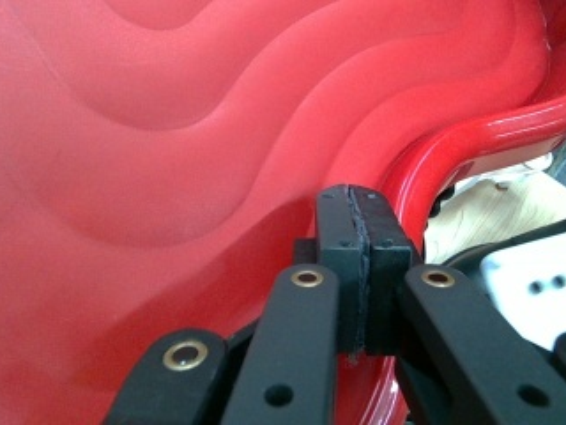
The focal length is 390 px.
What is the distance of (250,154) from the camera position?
5.01 inches

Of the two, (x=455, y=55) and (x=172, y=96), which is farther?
(x=455, y=55)

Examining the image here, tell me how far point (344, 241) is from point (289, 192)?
5.1 cm

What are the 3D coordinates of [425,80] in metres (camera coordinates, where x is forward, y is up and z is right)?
(0.153, 0.054, 0.058)

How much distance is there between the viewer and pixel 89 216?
0.111m

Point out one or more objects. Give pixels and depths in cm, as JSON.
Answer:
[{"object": "red lid", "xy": [156, 160], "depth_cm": 11.6}]

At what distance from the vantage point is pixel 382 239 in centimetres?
8.4

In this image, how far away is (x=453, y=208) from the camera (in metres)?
0.496

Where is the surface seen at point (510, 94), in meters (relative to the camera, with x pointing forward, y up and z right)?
(0.165, 0.053, 0.102)

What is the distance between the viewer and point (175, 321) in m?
0.122

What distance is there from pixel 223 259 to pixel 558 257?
0.372 ft

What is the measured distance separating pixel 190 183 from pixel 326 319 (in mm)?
71

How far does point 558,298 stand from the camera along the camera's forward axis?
0.397ft

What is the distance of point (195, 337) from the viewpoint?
0.215ft

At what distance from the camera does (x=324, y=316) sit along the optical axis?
65 millimetres

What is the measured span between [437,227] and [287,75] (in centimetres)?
40.7

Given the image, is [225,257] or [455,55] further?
[455,55]
